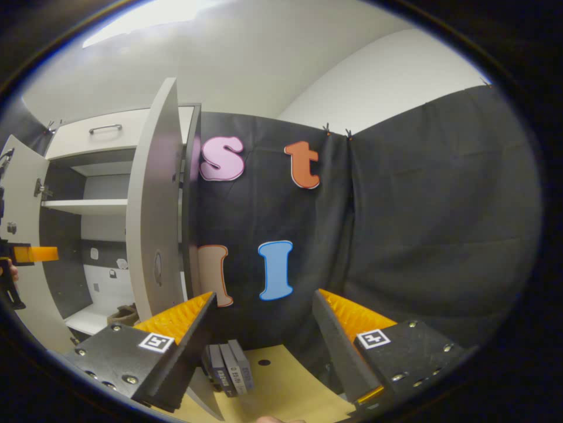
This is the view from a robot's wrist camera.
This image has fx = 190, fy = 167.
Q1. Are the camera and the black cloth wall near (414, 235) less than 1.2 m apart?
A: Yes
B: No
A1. A

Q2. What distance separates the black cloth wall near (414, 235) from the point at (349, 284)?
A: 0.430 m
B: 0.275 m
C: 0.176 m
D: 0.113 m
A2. A

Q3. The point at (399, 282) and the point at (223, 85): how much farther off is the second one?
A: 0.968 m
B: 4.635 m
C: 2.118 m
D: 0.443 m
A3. A

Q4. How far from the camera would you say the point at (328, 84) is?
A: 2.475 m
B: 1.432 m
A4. B

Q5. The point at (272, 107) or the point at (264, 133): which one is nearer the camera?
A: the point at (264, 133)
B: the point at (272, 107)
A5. A

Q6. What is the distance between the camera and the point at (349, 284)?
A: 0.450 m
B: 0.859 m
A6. B

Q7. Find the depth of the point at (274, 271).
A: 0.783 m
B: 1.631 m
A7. A

